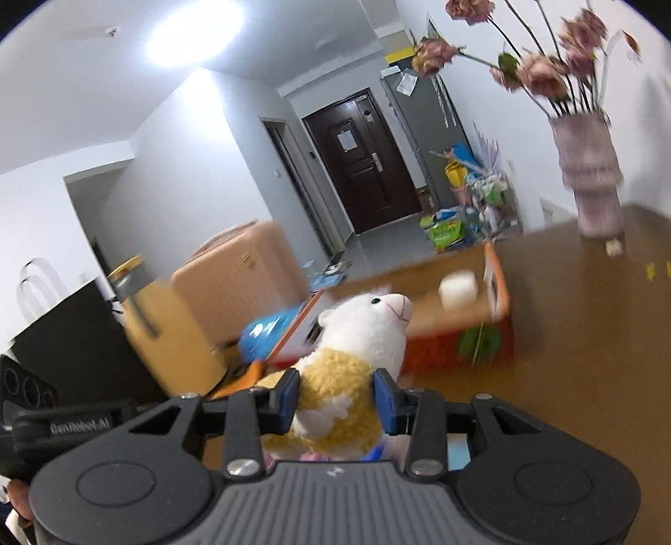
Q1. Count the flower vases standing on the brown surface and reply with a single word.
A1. One

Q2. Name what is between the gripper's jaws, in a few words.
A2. A white and yellow plush toy

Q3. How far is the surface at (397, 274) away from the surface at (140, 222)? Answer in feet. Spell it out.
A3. Twelve feet

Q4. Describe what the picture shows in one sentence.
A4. A black gripper is at a plush toy on a brown table with an open cardboard box, a pink case and a vase of dried-looking pink flowers, in a white-walled room with a dark door in the background.

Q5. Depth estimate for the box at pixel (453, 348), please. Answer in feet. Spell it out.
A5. One foot

